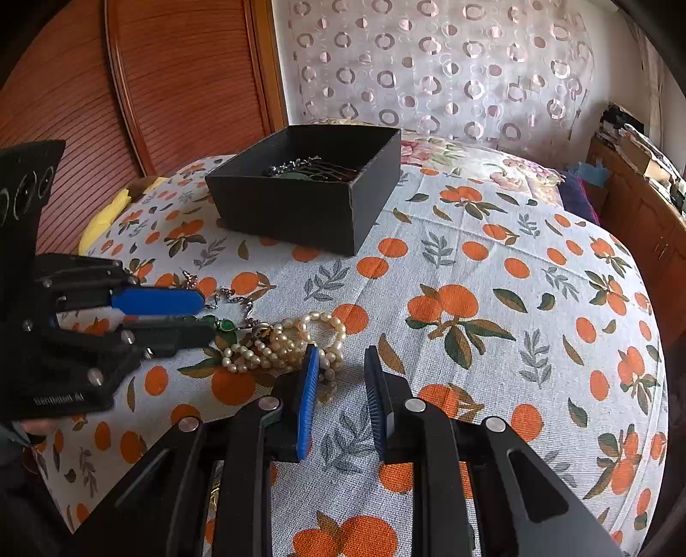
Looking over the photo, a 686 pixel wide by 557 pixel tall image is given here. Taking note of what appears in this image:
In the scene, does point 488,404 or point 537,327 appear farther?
point 537,327

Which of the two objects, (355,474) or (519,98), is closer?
(355,474)

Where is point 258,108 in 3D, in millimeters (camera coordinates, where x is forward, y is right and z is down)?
(1056, -417, -907)

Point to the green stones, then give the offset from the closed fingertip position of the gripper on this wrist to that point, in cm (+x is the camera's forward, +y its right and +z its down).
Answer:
[220, 324], offset (2.3, -7.7, -1.4)

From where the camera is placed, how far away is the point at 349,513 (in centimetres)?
8.3

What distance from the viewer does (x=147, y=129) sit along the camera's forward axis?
594 millimetres

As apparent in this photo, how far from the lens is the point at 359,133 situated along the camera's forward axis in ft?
0.735

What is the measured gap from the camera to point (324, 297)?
162 mm

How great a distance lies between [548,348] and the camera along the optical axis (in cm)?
12.1

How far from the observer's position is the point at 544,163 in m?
1.376

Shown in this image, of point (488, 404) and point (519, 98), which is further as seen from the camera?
point (519, 98)

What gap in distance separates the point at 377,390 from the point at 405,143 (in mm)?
1205

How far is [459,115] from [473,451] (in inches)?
82.08

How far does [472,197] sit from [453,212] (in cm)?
4.1

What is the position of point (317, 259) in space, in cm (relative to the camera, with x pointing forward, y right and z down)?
(18.4, -1.7, -2.0)

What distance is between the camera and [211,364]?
137 millimetres

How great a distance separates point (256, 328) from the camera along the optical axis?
0.144m

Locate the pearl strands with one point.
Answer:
[279,343]

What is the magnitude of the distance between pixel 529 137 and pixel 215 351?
2.164 m
